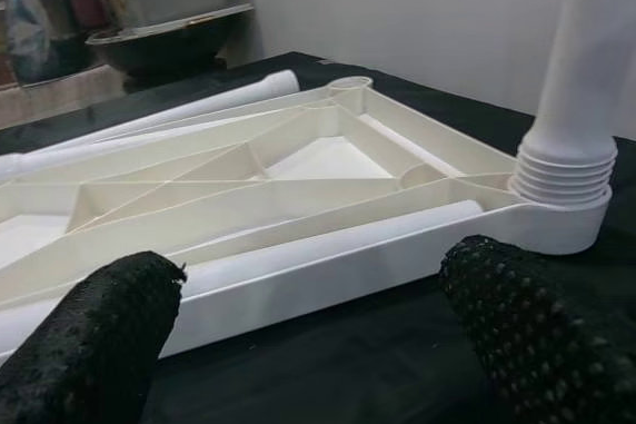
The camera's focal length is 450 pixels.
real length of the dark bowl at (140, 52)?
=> My estimate is 0.259 m.
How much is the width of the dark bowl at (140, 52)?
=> 0.090 m
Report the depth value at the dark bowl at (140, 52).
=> 0.890 m from the camera.
